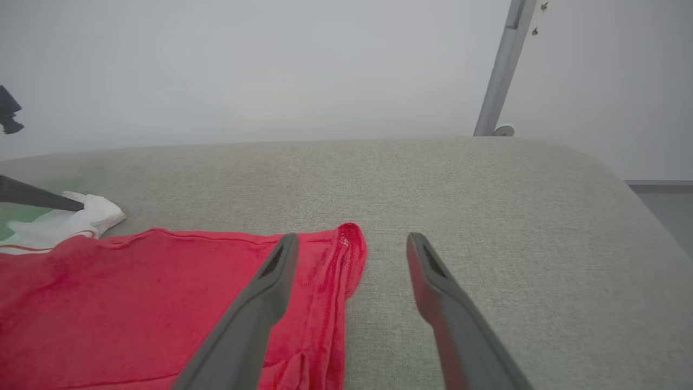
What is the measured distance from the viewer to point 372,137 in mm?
557

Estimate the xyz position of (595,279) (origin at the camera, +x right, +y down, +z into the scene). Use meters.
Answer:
(0.211, 0.072, 0.218)

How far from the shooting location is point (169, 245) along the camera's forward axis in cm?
25.7

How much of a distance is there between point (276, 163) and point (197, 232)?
130mm

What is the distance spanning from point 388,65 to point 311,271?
383 mm

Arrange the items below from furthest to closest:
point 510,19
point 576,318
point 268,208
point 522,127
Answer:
point 522,127
point 510,19
point 268,208
point 576,318

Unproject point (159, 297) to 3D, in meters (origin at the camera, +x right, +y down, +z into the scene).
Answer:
(-0.155, 0.087, 0.220)

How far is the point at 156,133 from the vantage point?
1.823ft

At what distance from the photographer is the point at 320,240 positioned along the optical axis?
245mm

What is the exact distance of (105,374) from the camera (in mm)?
184

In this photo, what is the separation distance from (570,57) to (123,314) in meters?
0.747

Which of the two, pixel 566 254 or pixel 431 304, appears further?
pixel 566 254

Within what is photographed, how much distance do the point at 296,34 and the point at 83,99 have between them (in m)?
0.444

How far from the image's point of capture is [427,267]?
8.3 centimetres

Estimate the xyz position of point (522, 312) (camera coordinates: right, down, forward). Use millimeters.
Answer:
(135, 91, 201)

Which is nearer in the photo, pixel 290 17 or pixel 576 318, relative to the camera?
pixel 576 318

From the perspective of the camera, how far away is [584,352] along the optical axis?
7.11 inches

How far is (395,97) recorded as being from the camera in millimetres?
499

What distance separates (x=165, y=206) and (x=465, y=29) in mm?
494

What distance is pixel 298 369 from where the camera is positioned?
0.572ft

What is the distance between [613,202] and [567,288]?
0.149m

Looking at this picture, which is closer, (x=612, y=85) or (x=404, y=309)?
(x=404, y=309)

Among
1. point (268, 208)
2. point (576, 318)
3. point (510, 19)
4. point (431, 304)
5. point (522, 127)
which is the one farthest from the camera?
point (522, 127)
